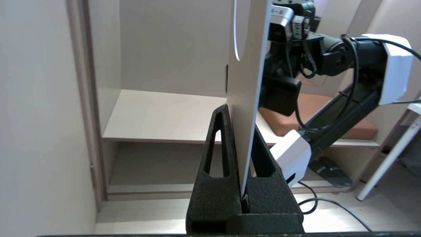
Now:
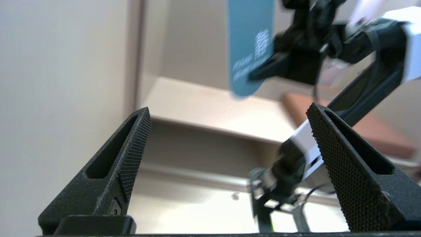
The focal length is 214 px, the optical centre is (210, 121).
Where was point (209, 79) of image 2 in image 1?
[176, 85]
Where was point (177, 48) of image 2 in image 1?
[137, 57]
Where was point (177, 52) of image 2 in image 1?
[138, 61]
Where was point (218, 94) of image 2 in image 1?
[188, 100]
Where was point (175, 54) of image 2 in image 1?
[136, 63]
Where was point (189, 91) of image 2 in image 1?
[157, 101]
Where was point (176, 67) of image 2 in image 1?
[139, 77]
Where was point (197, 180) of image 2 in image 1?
[177, 192]
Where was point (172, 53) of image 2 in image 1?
[132, 63]
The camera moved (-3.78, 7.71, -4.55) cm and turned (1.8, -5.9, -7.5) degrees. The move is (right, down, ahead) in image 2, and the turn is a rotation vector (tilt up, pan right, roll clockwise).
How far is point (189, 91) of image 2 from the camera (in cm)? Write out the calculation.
Same point in image 1: (157, 101)
Lens distortion: small
Without the rotation = (157, 101) rotated by (-1.8, 5.9, 7.5) degrees = (182, 103)
Disparity in y = 103 − 91 = 12 px
Pixels from centre = 103 − 121 = -18 px
Depth = (focal length × move down − pixels from centre × move ahead) / disparity = (214 × 7.71 − (-18) × (-4.55)) / 12 = (1649.94 − 81.9) / 12 = 1568.04 / 12 = 130.7 cm
